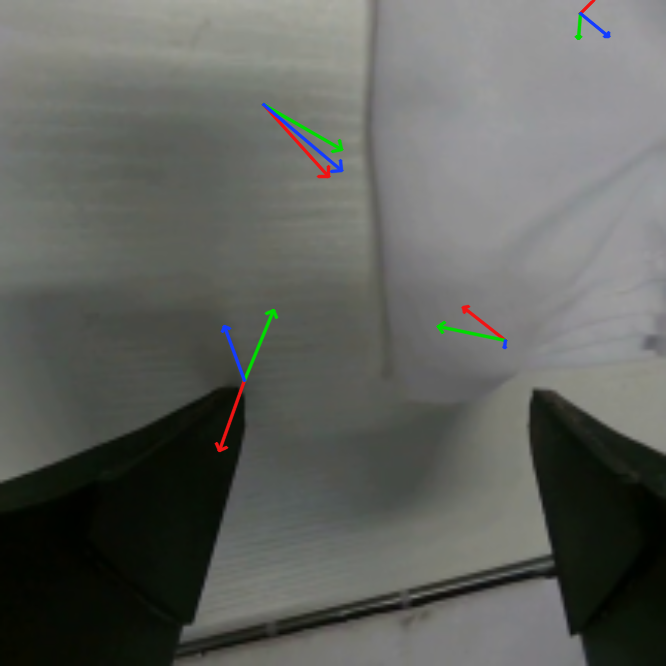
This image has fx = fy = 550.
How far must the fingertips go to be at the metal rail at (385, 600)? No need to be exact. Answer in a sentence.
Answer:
I estimate 110 mm.
